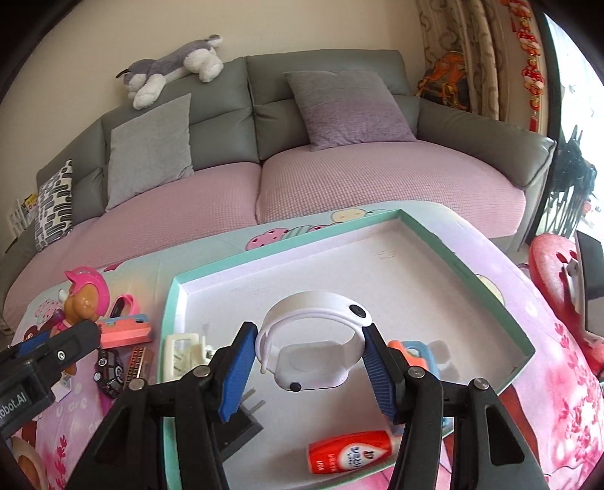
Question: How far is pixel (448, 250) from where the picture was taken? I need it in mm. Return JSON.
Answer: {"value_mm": 209}

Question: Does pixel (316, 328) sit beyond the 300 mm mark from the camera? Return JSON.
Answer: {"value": false}

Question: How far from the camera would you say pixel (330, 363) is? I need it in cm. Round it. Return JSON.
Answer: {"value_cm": 12}

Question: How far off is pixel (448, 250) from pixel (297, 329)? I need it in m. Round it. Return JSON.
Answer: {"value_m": 0.17}

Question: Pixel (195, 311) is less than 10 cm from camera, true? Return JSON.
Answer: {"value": false}

